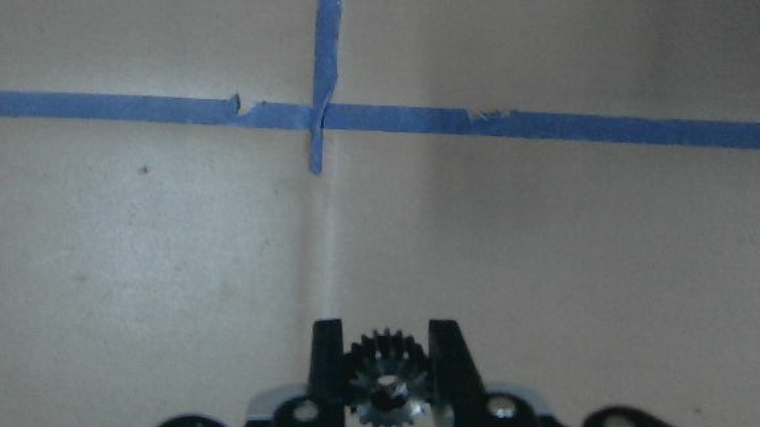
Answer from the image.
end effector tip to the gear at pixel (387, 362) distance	1.4 cm
